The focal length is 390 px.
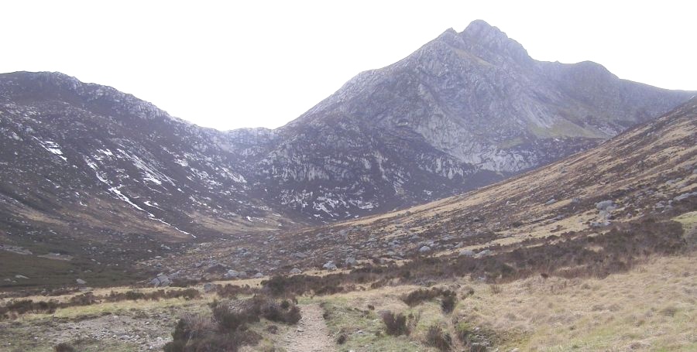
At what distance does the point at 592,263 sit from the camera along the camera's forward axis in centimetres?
2320

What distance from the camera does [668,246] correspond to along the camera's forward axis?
21.9 meters

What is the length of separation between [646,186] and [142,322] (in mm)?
51061

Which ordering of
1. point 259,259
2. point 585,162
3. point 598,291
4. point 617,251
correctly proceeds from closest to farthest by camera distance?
point 598,291, point 617,251, point 259,259, point 585,162

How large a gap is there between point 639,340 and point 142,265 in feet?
235

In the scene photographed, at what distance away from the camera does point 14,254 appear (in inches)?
2547

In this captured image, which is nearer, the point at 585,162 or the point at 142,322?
the point at 142,322

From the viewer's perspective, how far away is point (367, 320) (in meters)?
21.1

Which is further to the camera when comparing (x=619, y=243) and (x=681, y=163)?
(x=681, y=163)

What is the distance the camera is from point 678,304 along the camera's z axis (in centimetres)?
1419

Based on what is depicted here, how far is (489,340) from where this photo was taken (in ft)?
52.5

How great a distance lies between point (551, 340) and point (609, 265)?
10607mm

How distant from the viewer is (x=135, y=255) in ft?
252

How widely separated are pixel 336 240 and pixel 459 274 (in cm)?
4271

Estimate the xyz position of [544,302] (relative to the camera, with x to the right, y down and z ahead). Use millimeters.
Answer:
(9111, 5917, 18188)

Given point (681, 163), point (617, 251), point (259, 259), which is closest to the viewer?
point (617, 251)

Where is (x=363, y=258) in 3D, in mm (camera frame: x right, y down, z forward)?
(1920, 10436, 49625)

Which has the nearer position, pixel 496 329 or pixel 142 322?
pixel 496 329

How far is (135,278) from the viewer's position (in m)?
52.8

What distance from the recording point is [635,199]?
40688mm

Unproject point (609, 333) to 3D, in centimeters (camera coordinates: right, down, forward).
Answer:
(894, 539, 1339)

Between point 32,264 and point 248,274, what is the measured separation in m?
38.3

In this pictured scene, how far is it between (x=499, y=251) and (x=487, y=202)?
44.7 metres
